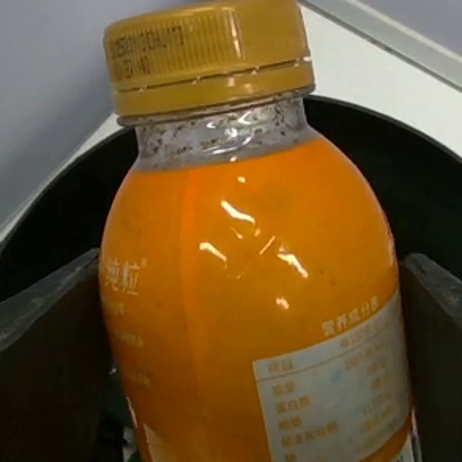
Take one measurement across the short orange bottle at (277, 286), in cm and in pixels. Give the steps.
True size ≈ 5.8 cm
Endpoints: (102, 308), (398, 272)
Apparent size = √((398 - 102)² + (308 - 272)²) = 298 px
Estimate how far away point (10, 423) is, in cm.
8.9
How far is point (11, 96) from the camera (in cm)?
43.3
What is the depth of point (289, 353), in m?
0.105
